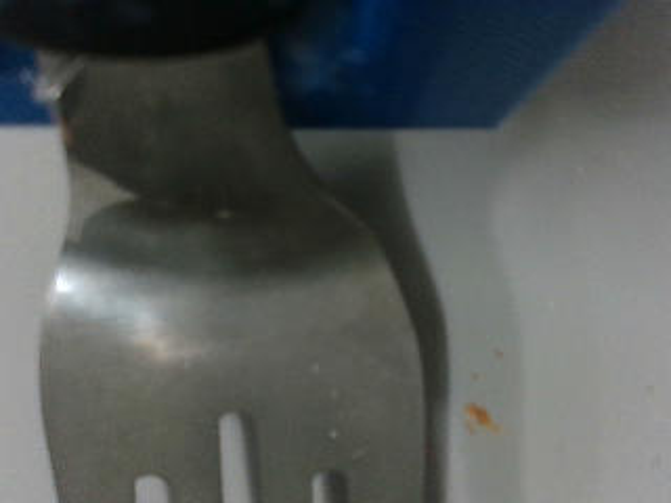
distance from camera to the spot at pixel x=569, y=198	8cm.
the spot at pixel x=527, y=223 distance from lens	8cm.
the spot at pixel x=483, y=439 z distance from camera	9cm.
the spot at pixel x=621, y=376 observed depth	9cm.
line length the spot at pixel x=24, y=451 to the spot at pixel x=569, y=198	8cm.
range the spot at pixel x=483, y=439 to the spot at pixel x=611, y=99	5cm.
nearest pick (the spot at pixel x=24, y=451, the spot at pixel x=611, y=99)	The spot at pixel x=611, y=99.
